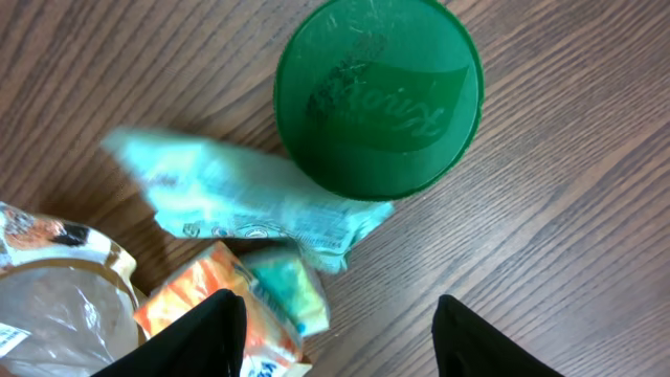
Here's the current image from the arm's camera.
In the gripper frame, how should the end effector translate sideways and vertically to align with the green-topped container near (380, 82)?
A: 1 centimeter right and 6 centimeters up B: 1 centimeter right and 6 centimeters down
A
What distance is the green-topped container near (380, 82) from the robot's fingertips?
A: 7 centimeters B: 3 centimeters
A
